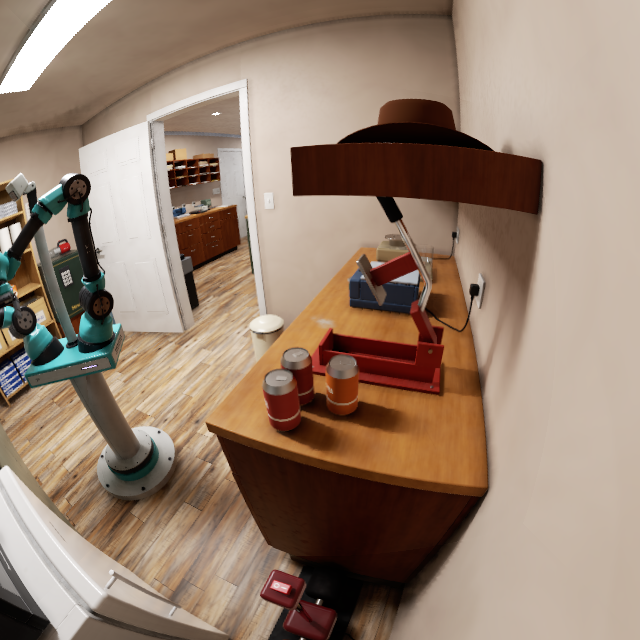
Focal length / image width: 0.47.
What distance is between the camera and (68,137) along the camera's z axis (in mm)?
2045

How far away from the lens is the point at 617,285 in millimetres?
172

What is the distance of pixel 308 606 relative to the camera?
691mm

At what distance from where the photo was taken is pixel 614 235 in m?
0.173

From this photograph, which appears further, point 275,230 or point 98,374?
point 275,230

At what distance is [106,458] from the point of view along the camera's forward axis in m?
1.263

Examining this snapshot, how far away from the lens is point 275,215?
1.971 m

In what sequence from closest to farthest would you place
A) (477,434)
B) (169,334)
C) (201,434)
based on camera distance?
(477,434), (201,434), (169,334)

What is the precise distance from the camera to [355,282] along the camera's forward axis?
40.03 inches

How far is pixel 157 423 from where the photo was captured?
171.9cm

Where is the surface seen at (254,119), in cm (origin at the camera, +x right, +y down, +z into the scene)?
(-44.1, -134.9, 168.1)

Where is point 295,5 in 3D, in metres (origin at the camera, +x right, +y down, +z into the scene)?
(-0.135, -1.737, 1.002)

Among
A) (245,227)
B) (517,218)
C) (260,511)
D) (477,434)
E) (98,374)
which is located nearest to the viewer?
(517,218)

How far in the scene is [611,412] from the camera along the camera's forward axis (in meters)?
0.159

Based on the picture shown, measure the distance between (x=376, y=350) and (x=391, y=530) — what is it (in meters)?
0.471

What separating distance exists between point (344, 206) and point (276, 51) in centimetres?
119.6

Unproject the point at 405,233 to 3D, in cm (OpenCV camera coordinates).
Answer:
(17.2, -17.4, 57.3)

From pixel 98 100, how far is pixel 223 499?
3336 millimetres

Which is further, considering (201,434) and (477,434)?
(201,434)

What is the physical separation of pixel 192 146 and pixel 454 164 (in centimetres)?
572.7

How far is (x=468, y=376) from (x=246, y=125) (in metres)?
1.982

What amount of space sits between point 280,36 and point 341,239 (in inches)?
58.98
